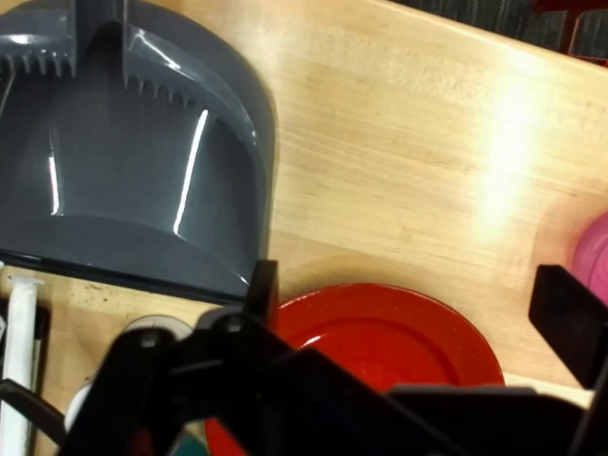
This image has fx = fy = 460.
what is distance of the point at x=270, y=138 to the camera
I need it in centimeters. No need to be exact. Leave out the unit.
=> 32
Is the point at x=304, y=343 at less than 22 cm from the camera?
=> No.
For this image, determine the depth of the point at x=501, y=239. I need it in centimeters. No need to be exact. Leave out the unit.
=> 38
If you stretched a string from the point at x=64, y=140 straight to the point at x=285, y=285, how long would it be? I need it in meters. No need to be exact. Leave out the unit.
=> 0.20
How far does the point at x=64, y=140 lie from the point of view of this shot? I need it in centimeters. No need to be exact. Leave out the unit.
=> 34
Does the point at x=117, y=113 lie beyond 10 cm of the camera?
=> Yes.
